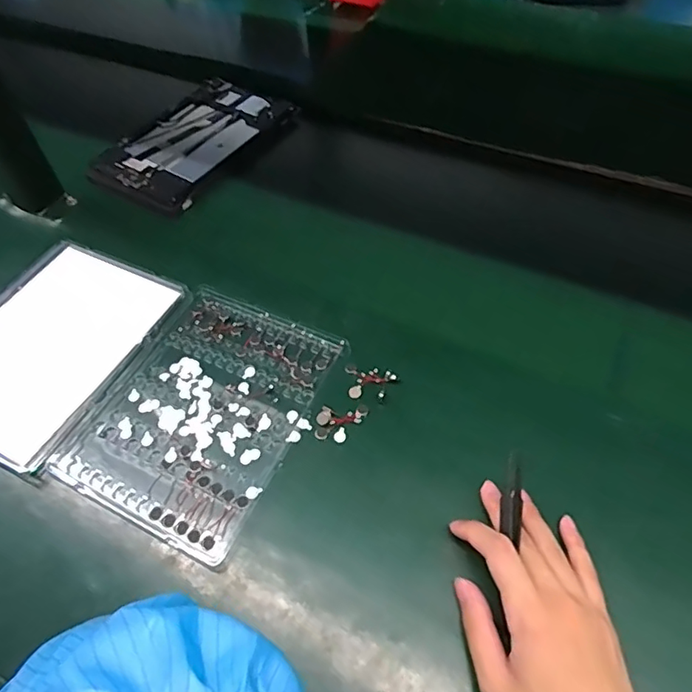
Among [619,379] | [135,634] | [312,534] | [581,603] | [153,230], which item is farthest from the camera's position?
[153,230]

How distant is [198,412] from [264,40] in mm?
1376

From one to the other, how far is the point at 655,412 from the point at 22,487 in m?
0.516

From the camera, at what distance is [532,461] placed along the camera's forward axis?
40.6cm

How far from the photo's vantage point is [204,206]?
625 millimetres

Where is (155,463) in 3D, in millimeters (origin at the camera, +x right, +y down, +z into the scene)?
(-152, 94, 419)

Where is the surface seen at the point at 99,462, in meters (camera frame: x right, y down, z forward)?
(-0.200, 0.094, 0.423)

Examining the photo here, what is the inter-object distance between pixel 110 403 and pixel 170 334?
0.266 feet

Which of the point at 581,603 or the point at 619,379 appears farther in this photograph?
the point at 619,379

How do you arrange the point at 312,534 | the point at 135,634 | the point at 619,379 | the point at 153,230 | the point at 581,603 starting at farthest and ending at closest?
the point at 153,230, the point at 619,379, the point at 312,534, the point at 581,603, the point at 135,634

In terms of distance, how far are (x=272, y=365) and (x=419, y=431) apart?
0.143m

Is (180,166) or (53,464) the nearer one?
(53,464)

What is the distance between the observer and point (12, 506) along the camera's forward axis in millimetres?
407

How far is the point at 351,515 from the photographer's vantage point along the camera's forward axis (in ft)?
1.308

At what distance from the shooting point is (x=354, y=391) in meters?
0.448

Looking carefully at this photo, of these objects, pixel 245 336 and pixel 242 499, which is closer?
pixel 242 499

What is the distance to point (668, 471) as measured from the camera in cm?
40.3

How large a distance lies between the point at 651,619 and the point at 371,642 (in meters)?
0.179

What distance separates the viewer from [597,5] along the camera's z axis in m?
0.868

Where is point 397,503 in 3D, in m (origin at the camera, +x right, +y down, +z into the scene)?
(0.039, 0.119, 0.400)

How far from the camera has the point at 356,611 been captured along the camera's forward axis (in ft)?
1.189

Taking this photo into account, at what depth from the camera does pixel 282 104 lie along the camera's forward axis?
703mm

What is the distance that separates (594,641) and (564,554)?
5.9 centimetres
